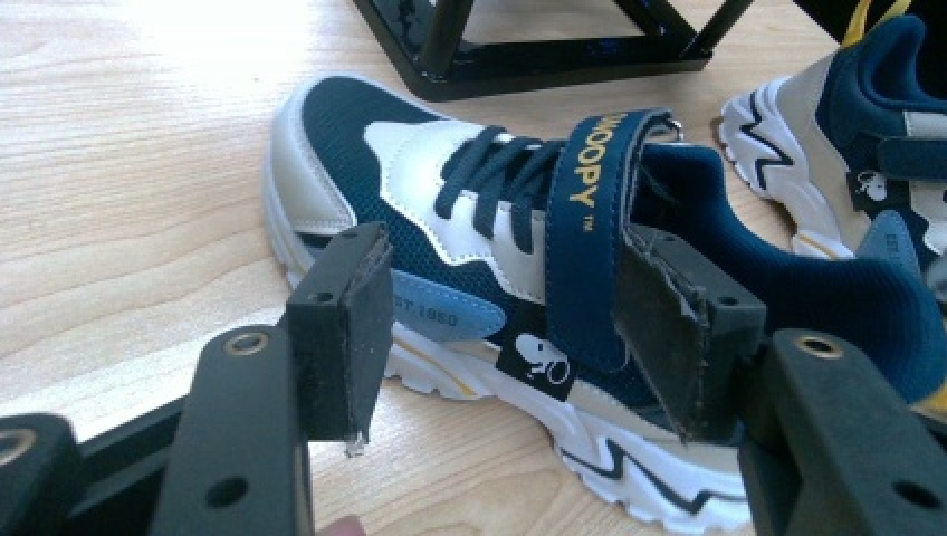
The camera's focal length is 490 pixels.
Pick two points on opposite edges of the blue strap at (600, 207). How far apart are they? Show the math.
Real span: about 7.3 cm
Edge pixels: (574, 358), (617, 114)
Apparent span = sqrt((617 - 574)^2 + (358 - 114)^2) = 248 px
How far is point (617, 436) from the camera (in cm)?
15.7
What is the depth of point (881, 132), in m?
0.253
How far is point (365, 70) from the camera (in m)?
0.249
